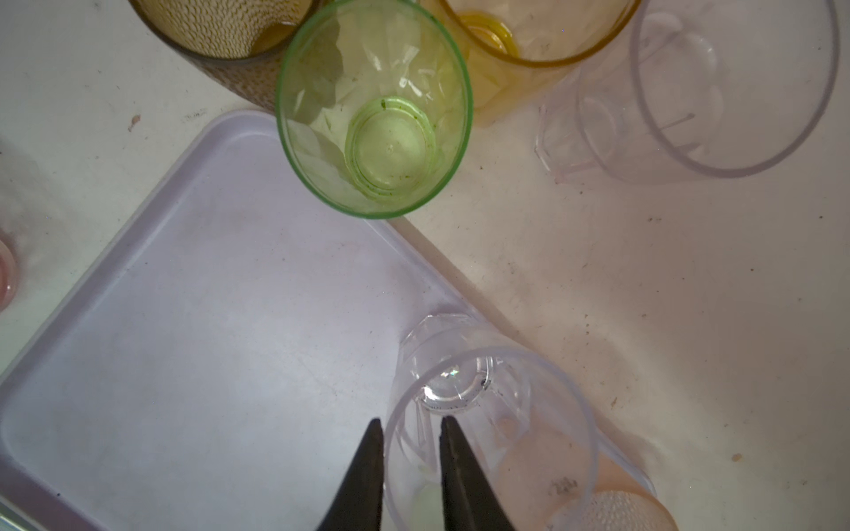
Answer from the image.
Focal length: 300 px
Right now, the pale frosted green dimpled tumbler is 16.4 centimeters from the gripper tips.
